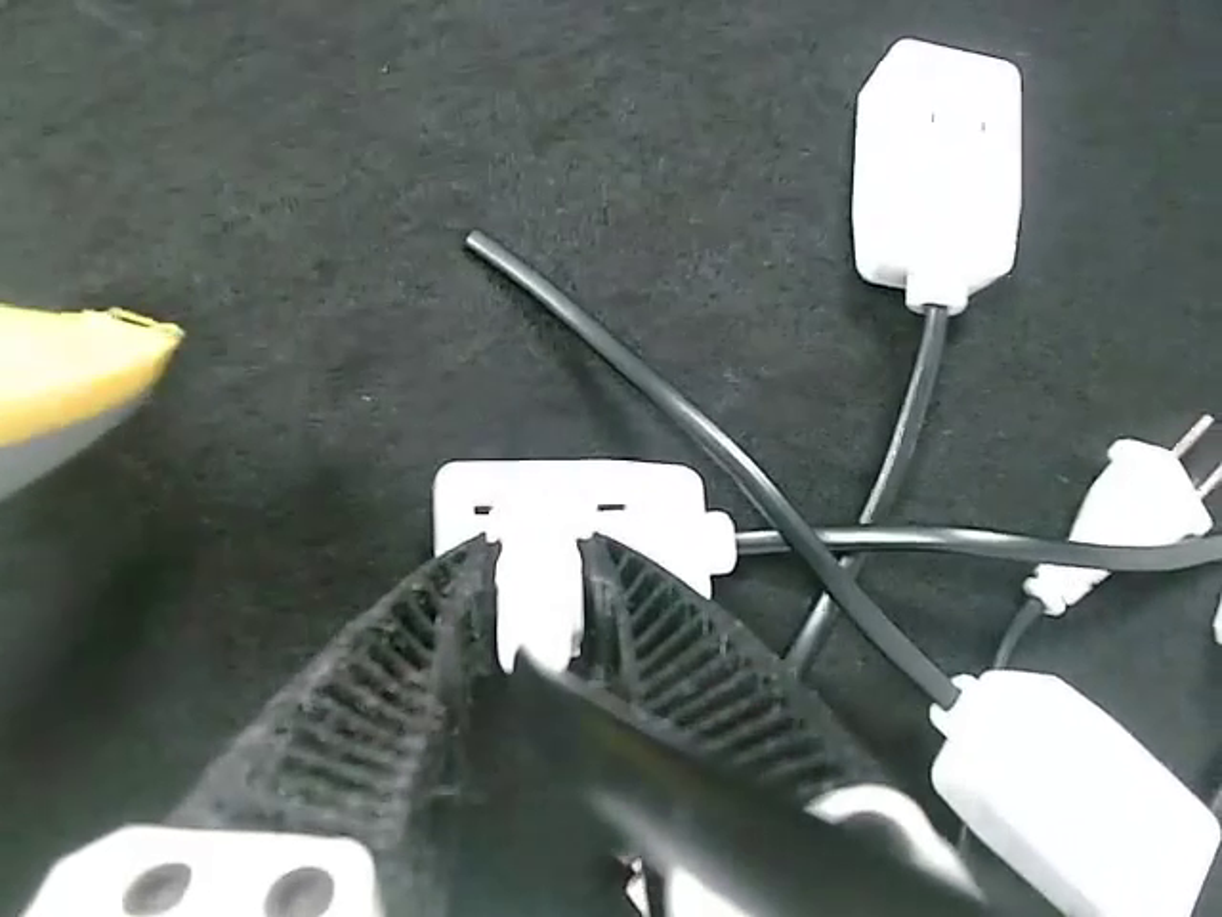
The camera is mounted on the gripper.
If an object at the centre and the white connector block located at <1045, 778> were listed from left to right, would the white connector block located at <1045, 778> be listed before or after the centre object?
After.
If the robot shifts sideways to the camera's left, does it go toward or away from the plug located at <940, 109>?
Away from.
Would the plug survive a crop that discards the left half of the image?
Yes.
